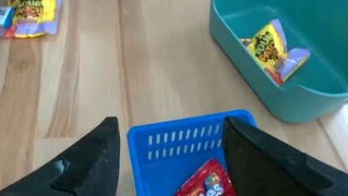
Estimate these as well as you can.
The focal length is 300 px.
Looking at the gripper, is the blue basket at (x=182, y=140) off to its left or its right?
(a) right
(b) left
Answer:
a
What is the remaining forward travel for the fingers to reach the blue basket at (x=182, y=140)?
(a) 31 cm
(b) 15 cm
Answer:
b
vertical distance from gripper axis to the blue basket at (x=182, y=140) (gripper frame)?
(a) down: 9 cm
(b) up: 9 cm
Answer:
a
